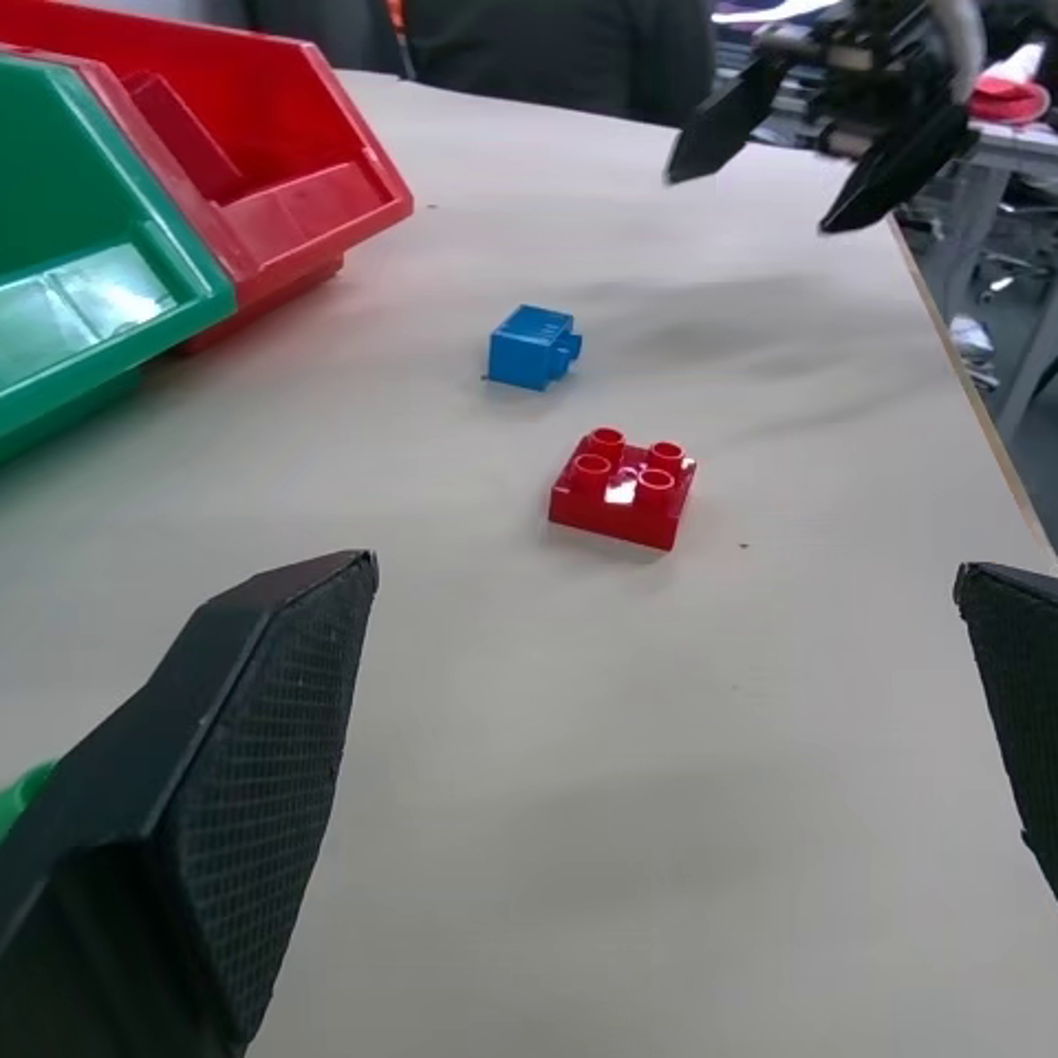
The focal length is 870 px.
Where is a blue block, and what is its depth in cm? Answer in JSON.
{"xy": [536, 342], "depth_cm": 27.4}
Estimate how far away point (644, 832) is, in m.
0.141
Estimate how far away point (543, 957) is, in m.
0.120
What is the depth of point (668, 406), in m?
0.282
